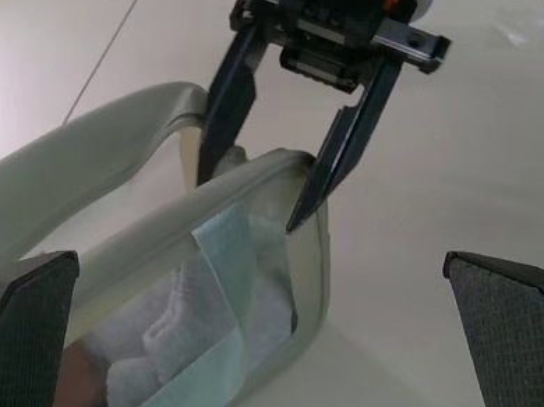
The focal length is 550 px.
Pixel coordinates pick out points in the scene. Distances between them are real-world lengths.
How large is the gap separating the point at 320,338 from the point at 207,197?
0.137m

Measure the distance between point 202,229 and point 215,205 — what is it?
0.40 inches

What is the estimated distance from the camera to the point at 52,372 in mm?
82

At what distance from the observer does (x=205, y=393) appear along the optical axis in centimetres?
24.2

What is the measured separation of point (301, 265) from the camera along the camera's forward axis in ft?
0.809

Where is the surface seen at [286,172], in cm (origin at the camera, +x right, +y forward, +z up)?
(0.5, 21.5, 1.2)

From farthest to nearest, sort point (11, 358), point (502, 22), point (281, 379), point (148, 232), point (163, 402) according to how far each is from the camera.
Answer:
point (502, 22)
point (281, 379)
point (163, 402)
point (148, 232)
point (11, 358)

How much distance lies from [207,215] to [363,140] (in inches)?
2.73

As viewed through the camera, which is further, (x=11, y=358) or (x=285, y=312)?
(x=285, y=312)

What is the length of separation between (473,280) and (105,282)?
0.326ft

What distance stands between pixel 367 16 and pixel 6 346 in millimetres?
176

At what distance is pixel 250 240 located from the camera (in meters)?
0.213

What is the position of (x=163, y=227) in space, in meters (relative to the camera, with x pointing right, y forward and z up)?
(-0.037, 0.183, -0.008)

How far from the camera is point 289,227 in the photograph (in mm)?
223

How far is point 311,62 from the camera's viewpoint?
23.1 cm

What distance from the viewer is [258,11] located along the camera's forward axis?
22.1cm

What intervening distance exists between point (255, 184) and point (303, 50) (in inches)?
2.47

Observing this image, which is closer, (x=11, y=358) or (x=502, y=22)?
(x=11, y=358)

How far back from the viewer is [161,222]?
18.4 centimetres

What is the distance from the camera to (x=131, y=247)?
0.174 m

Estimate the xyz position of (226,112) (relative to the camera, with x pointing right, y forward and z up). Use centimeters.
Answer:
(-2.0, 24.1, 3.9)

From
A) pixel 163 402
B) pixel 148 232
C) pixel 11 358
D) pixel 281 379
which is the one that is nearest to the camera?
pixel 11 358

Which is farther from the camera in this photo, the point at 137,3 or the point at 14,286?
the point at 137,3
